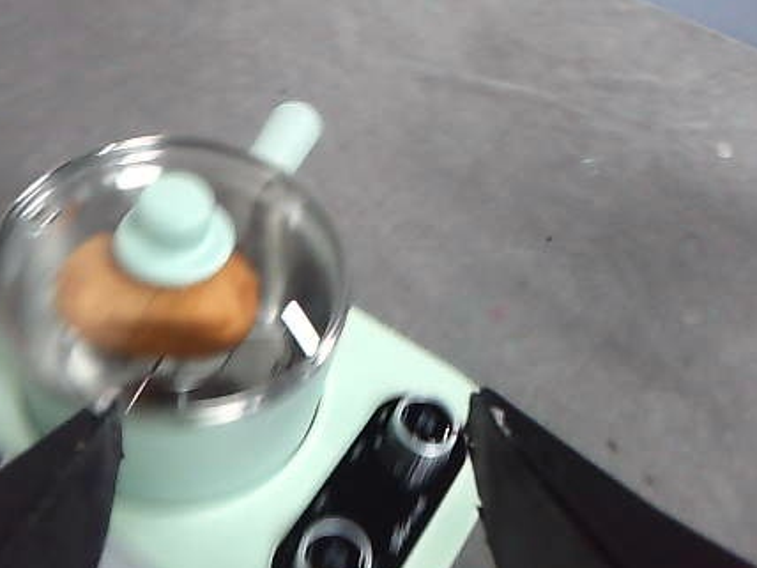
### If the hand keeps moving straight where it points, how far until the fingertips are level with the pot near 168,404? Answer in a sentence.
That'd be 16 cm.

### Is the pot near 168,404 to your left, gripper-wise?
yes

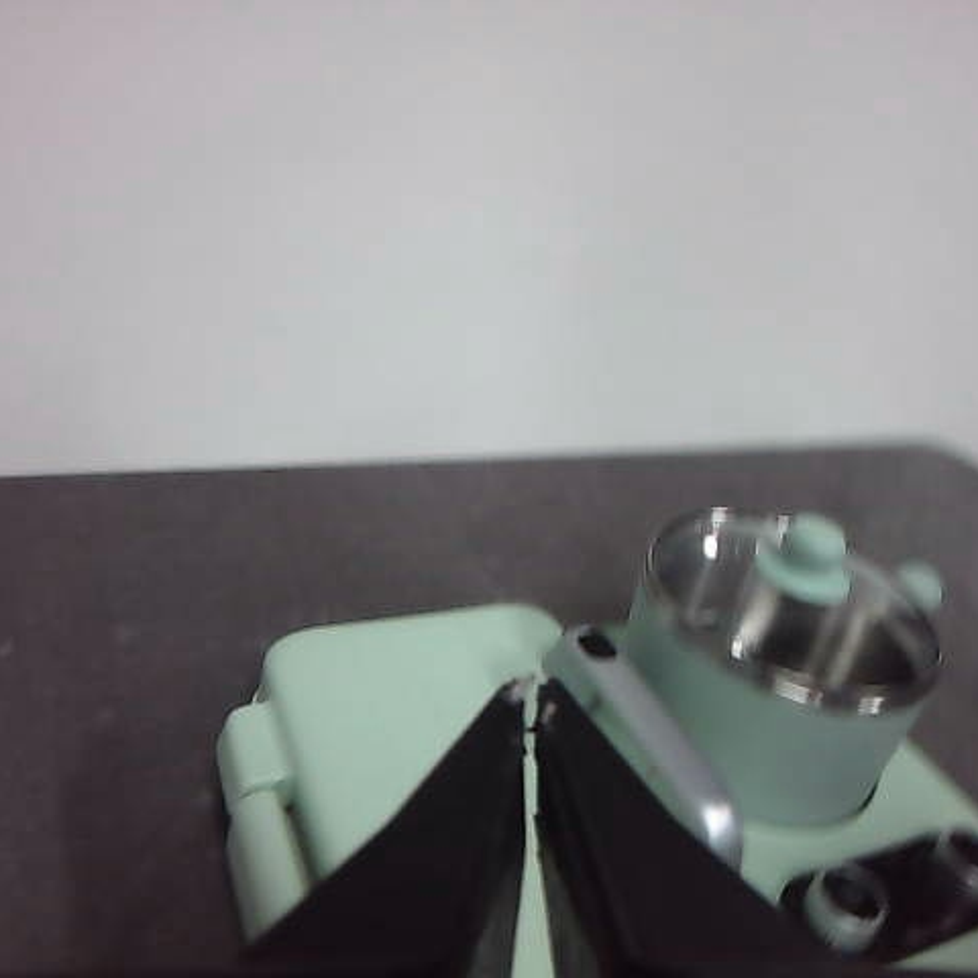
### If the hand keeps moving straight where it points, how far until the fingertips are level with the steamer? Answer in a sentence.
That'd be 26 cm.

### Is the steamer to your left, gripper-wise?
no

